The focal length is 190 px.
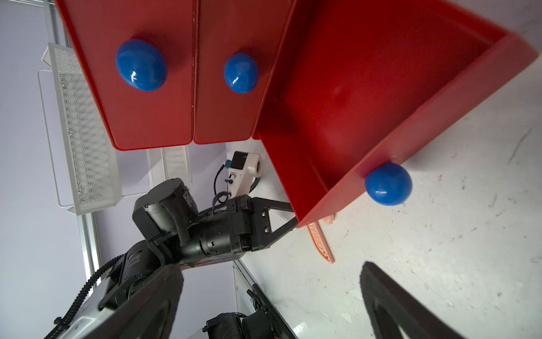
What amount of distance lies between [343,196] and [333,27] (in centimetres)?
17.0

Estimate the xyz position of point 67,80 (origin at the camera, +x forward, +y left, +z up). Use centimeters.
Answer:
(40.2, 42.5, 16.8)

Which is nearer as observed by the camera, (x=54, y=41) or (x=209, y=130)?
(x=209, y=130)

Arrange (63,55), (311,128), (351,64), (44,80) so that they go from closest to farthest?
(351,64) → (311,128) → (63,55) → (44,80)

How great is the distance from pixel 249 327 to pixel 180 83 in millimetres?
473

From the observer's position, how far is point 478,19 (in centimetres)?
11.7

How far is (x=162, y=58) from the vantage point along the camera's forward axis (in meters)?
0.136

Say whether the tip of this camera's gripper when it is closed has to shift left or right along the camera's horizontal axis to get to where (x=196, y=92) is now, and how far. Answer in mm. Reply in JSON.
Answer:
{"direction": "left", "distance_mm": 66}

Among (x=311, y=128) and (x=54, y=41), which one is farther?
(x=54, y=41)

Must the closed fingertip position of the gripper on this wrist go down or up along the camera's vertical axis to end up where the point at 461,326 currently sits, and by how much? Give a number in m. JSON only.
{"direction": "down", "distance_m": 0.061}

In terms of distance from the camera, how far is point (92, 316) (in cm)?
24.5

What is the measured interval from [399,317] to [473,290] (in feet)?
0.398

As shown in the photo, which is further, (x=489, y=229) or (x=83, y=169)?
(x=83, y=169)

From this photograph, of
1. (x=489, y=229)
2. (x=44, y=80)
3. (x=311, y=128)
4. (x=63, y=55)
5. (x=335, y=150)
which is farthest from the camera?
(x=44, y=80)

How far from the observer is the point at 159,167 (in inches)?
22.51

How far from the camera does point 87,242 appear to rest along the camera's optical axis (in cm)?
51.5

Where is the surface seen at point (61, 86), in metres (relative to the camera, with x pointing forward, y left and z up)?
(0.394, 0.429, 0.155)

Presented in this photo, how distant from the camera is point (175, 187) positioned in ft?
0.861

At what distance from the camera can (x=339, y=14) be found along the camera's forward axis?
0.199 meters

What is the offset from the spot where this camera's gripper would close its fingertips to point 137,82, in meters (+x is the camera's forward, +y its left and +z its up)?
(0.035, 0.090, 0.104)

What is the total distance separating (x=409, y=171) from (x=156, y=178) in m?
0.614

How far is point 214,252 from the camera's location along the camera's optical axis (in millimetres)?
278

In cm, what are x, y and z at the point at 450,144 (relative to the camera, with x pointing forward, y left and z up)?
(13.6, -13.1, 1.4)

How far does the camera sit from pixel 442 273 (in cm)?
14.8

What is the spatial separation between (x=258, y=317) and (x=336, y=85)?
471mm

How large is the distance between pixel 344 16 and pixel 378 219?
0.195 meters

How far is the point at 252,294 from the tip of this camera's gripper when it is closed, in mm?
496
